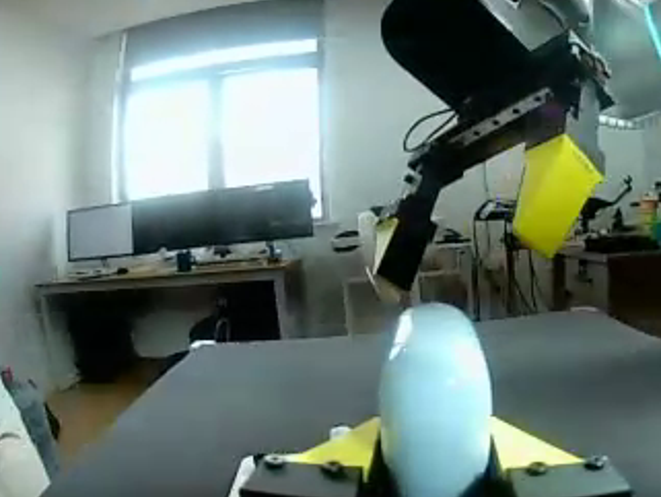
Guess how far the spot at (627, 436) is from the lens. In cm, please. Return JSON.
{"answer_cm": 26.2}
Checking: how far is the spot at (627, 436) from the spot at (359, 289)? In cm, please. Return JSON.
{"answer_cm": 222.3}
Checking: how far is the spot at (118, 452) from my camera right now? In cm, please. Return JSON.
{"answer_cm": 34.7}
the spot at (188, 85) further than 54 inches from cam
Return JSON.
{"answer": true}
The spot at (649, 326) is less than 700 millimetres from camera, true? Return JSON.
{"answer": false}
